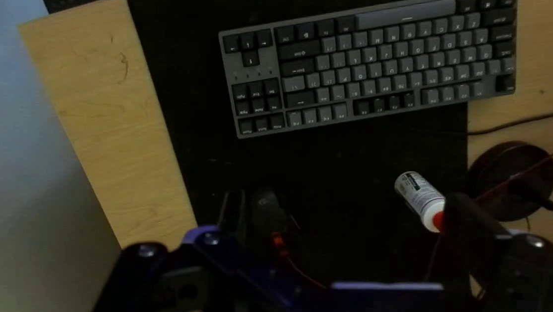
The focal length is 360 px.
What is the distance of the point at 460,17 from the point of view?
0.43 meters

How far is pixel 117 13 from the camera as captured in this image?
43.9 centimetres

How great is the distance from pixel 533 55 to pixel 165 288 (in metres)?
0.54

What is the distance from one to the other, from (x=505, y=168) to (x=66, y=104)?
0.60m

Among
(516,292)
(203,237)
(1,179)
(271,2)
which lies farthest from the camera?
(1,179)

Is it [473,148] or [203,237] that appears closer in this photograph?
[203,237]

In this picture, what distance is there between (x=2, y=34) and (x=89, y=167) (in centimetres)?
61.9

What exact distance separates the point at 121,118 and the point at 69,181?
0.63 meters

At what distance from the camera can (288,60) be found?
0.44 metres

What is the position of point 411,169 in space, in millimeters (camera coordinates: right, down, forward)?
(192, 20, 519)

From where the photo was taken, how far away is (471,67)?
44.4 centimetres

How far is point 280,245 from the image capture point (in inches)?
21.01

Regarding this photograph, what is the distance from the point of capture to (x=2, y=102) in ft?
2.77

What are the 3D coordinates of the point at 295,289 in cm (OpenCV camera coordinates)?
(0.4, 3.2, 8.6)

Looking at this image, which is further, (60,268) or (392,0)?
(60,268)

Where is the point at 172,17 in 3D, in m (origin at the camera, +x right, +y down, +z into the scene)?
(-0.124, -0.166, 0.441)

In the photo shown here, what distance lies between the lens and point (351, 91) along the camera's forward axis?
445mm

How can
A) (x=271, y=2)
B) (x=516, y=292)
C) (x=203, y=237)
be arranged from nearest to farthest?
(x=516, y=292), (x=203, y=237), (x=271, y=2)

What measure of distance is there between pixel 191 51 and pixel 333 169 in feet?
0.81

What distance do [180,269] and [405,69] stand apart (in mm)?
403

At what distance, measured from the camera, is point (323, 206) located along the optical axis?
536 millimetres

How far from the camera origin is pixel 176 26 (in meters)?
0.44

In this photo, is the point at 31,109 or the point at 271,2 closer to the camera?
the point at 271,2
